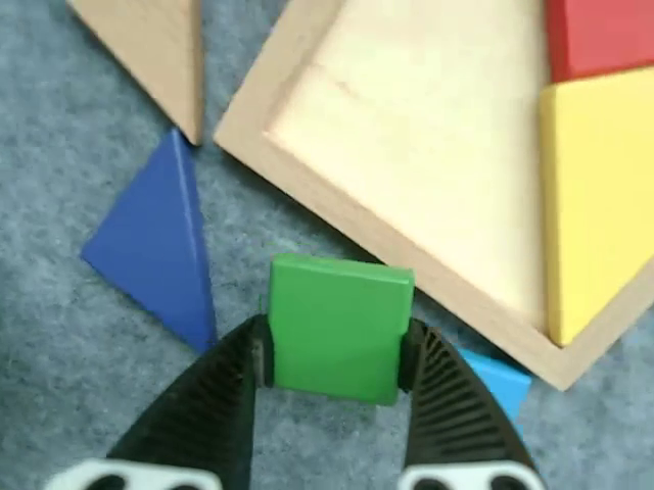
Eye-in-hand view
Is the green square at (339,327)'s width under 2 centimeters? Nope
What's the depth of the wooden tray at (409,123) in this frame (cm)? 12.1
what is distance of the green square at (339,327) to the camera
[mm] 115
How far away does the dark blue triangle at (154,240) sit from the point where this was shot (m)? 0.126
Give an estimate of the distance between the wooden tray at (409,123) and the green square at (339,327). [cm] 5.6
